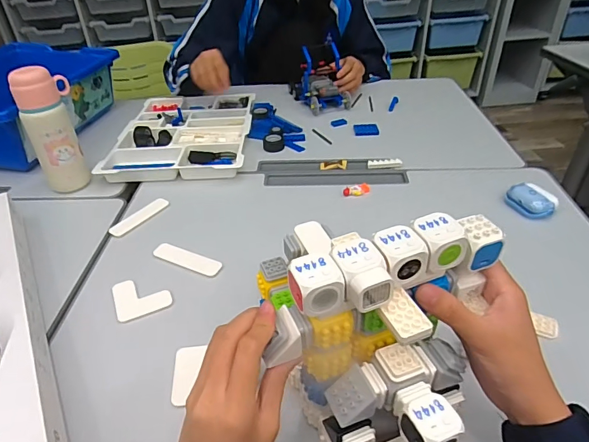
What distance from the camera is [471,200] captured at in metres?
0.671

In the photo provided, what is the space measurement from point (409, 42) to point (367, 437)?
236.3 centimetres

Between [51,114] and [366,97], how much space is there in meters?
0.707

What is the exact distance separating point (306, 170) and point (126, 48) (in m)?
1.023

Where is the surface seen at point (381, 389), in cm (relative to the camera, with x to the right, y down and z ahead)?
(6.2, 12.1, 30.8)

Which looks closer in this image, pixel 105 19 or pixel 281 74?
pixel 281 74

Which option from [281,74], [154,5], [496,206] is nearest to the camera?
[496,206]

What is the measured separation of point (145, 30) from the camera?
7.021ft

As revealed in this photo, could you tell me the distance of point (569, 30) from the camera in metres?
2.324

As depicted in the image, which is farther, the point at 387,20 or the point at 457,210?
the point at 387,20

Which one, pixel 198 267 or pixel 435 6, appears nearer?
pixel 198 267

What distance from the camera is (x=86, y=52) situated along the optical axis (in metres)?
1.029

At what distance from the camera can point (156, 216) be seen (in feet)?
2.154

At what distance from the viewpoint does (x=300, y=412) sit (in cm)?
40.3

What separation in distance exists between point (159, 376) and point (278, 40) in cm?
98.4

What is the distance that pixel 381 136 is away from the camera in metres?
0.864

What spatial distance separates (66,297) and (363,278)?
1.397 ft

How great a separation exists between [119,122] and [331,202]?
2.142ft

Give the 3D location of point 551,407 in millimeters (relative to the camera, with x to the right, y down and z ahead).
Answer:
(181, 132, 312)

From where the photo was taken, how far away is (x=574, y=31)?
2308 mm

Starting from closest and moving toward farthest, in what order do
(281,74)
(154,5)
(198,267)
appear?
1. (198,267)
2. (281,74)
3. (154,5)

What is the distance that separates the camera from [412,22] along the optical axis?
7.422 ft

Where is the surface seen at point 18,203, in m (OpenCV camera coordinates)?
(-0.472, -0.030, 0.683)
